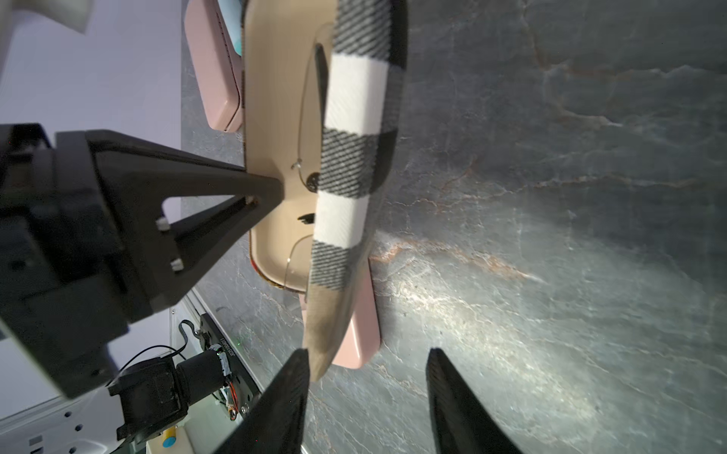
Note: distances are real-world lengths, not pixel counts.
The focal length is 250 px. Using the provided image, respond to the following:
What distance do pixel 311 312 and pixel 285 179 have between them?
0.289 ft

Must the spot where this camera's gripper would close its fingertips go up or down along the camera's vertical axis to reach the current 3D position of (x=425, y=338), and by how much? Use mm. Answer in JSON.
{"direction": "down", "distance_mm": 30}

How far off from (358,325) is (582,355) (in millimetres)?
134

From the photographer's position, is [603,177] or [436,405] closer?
[436,405]

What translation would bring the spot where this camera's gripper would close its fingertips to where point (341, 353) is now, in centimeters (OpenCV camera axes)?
(-1.9, 4.8, 10.8)

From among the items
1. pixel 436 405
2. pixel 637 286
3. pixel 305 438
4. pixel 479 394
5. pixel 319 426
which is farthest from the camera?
pixel 305 438

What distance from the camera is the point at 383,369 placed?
21.7 centimetres

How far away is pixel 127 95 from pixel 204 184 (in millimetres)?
537

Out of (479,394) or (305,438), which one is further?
(305,438)

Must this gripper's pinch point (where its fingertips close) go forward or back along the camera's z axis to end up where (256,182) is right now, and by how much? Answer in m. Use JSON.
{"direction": "forward", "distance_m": 0.047}

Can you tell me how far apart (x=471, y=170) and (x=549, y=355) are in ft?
0.350

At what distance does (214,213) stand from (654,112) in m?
0.214

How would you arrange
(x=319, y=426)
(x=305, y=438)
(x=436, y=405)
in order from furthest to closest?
(x=305, y=438), (x=319, y=426), (x=436, y=405)

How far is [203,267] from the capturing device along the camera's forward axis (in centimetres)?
12.9

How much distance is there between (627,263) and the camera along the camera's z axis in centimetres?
11.8

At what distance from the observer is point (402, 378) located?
0.674ft

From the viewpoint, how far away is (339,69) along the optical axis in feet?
0.201

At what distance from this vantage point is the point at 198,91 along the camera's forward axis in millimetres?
400

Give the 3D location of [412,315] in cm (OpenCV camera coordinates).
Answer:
(3.7, 6.7, 19.4)

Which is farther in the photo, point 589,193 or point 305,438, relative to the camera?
point 305,438

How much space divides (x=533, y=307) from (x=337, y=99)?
5.89 inches

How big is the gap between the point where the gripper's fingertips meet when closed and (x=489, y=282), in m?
0.100

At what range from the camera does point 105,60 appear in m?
0.439

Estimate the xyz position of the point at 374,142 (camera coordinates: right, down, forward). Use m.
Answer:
(0.003, -0.020, 0.068)

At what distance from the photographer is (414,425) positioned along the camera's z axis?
0.203m

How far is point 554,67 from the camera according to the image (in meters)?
0.128

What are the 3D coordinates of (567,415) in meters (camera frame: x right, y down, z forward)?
(0.111, 0.099, 0.139)
